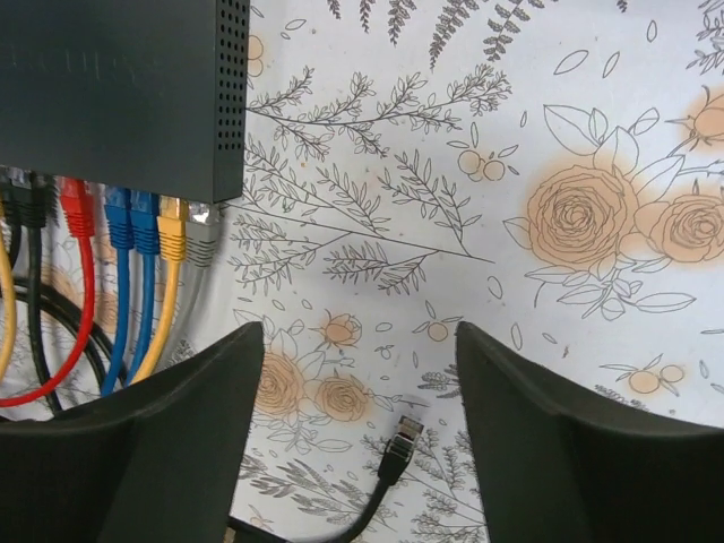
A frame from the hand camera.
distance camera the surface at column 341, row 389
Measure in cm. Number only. 23.0
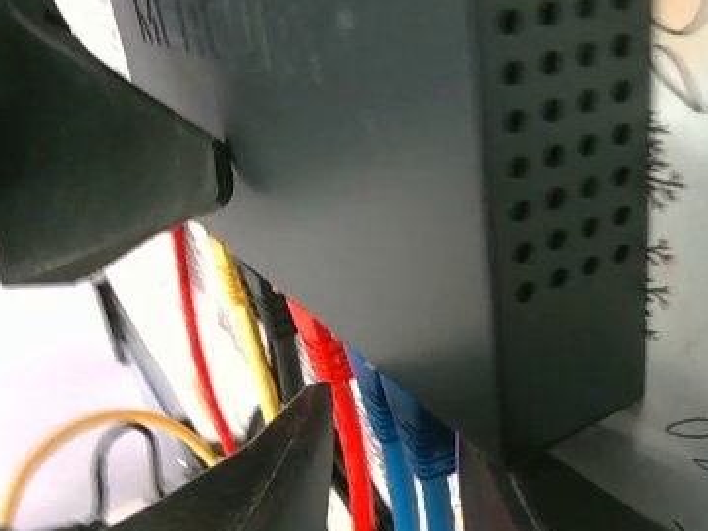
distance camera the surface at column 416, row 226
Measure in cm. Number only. 9.7
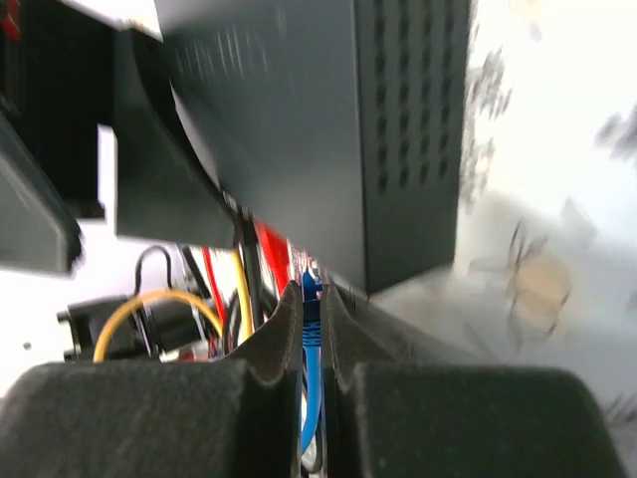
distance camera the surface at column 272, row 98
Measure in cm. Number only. 9.4
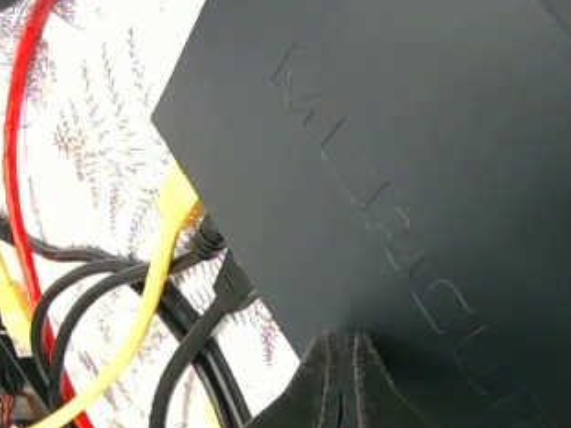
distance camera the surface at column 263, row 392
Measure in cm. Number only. 23.4
